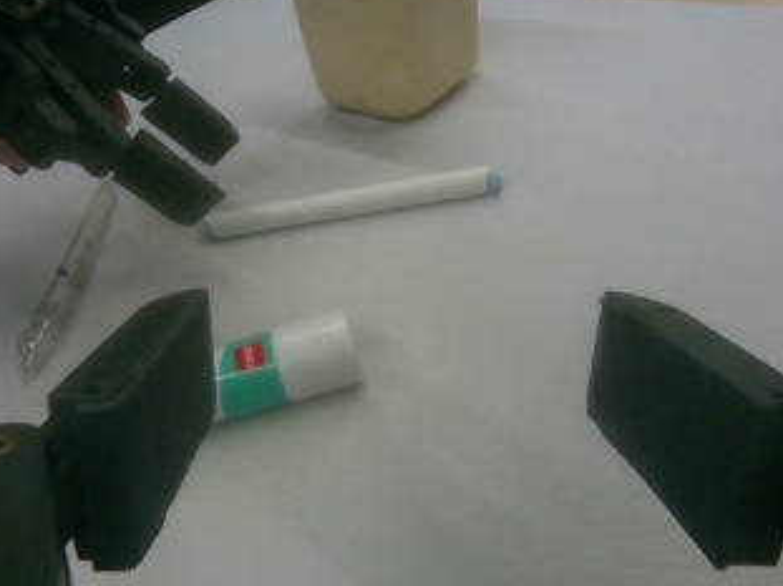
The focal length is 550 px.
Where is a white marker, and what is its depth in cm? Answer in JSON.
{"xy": [472, 182], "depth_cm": 25.4}
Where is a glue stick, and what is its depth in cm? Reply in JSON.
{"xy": [290, 363], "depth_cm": 17.8}
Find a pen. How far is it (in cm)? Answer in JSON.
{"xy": [69, 282], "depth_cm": 26.1}
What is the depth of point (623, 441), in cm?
9.0
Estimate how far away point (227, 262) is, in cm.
25.9
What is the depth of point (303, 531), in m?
0.160
